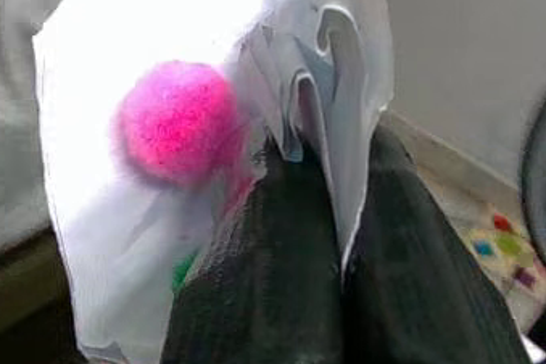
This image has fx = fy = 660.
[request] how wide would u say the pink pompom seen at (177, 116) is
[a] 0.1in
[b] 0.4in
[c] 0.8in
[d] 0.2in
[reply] [c]
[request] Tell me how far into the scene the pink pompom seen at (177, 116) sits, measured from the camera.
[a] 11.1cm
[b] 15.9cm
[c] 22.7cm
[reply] [a]
